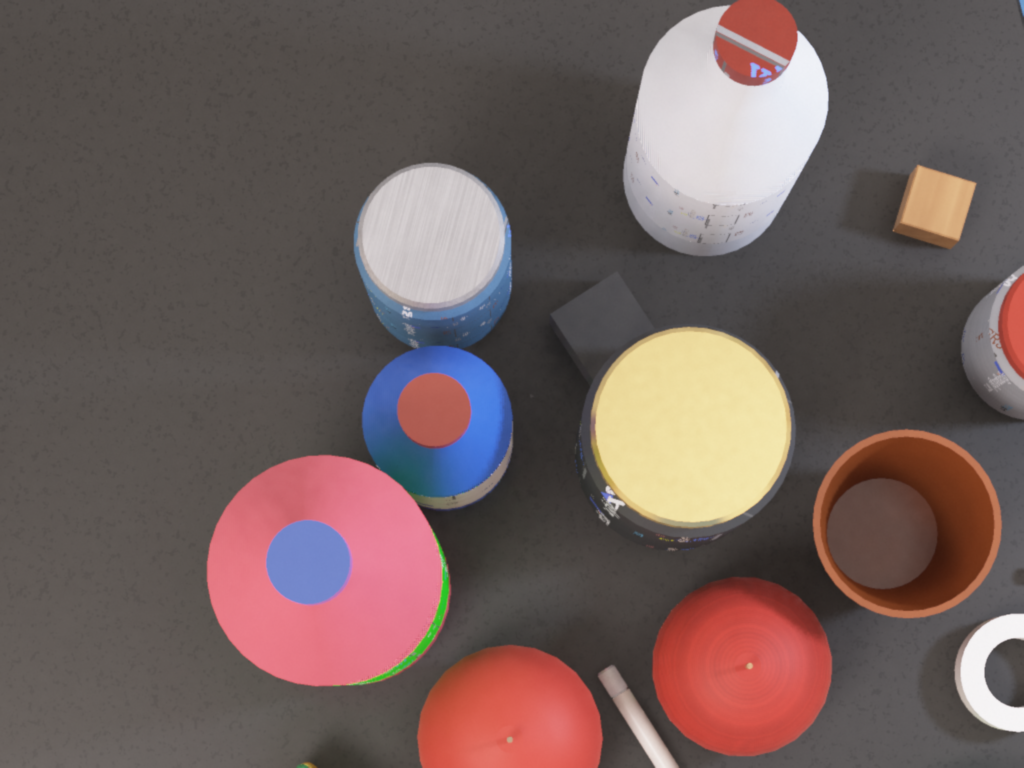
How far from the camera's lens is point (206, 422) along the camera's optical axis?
1.376 m

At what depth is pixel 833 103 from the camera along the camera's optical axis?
1.390 meters

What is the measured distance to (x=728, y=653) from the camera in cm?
129.2

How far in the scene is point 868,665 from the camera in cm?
136.4

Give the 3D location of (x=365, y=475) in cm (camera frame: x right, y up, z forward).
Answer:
(-5.6, -3.5, 113.1)

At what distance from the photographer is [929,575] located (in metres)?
1.348

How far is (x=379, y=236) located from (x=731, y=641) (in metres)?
0.237

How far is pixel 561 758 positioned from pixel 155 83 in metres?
0.370

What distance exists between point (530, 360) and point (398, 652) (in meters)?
0.276

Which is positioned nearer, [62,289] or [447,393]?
[447,393]

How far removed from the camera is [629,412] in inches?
48.22

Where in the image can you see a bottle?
(723, 126)

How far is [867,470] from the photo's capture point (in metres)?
1.344

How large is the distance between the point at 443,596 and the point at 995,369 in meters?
0.263

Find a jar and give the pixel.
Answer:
(684, 436)

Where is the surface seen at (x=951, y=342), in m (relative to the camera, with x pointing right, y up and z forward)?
(0.204, 0.019, 1.379)

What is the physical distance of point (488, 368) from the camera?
1.261 metres

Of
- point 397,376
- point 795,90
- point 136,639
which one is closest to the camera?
point 795,90

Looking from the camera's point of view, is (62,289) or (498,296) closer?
(498,296)
